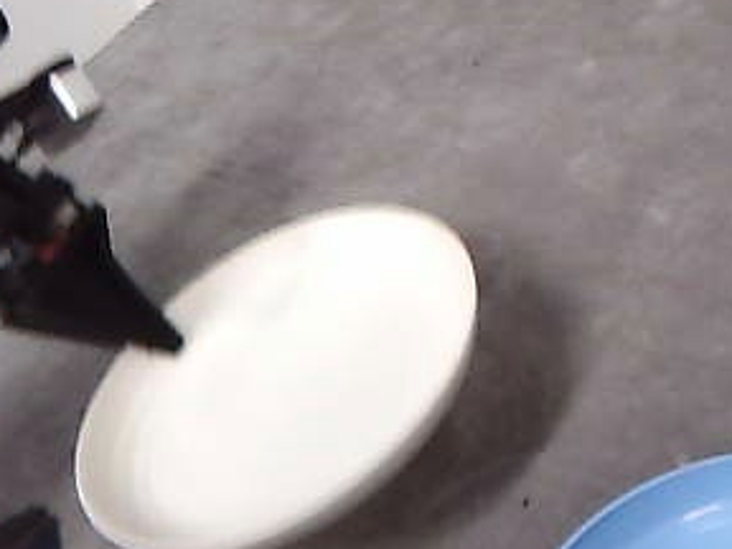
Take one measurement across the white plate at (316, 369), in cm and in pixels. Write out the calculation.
Real size ~ 19.6 cm
Edges: (99, 531), (460, 242)
Size in pixels = sqrt((460 - 99)**2 + (531 - 242)**2) = 462 px
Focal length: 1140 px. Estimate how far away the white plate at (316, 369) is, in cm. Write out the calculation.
Distance from the camera = focal length * real size / size in pixels = 1140 * 19.6 / 462 = 48.4 cm
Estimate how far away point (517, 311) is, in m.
0.55
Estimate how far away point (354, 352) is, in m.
0.53
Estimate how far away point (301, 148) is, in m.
0.71
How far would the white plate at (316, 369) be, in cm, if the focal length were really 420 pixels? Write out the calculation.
Distance from the camera = focal length * real size / size in pixels = 420 * 19.6 / 462 = 17.8 cm
